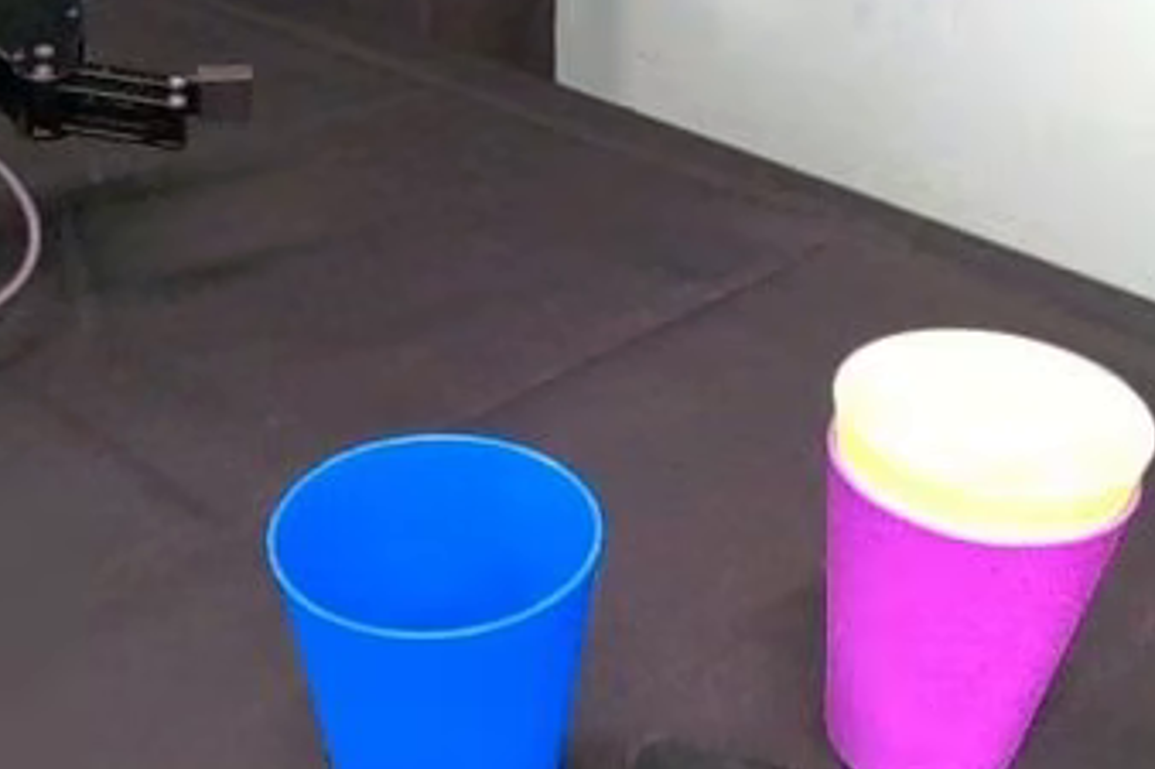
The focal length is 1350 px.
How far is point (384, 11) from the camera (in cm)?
100.9
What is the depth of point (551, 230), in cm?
56.9
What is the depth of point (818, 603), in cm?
36.7
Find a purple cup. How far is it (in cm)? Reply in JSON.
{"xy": [955, 630], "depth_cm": 27.1}
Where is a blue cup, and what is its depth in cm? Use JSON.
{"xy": [432, 555], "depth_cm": 29.7}
